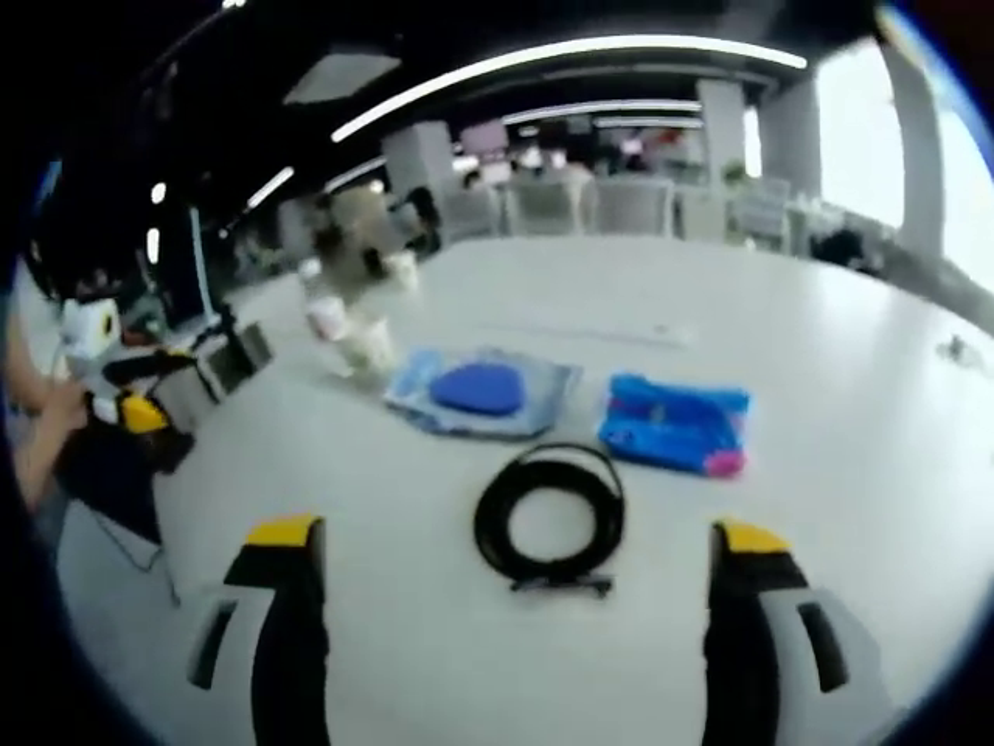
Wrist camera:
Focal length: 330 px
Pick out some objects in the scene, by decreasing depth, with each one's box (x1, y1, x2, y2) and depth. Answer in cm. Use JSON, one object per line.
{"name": "white office chair", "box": [438, 188, 500, 244], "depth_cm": 267.7}
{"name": "white office chair", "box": [677, 188, 728, 244], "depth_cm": 222.6}
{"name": "white office chair", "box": [508, 182, 582, 235], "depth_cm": 211.5}
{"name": "white office chair", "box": [732, 183, 789, 252], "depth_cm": 198.0}
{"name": "white office chair", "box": [593, 177, 671, 235], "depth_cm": 139.7}
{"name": "white paper cup", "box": [384, 250, 419, 291], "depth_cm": 70.9}
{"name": "white paper cup", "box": [306, 295, 348, 340], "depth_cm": 39.9}
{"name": "white paper cup", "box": [332, 317, 394, 375], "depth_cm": 37.9}
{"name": "blue wet wipes pack", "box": [384, 348, 579, 440], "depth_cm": 33.8}
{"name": "black coiled cable", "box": [474, 443, 624, 597], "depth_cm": 25.6}
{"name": "blue plastic packet", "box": [598, 375, 750, 477], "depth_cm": 25.3}

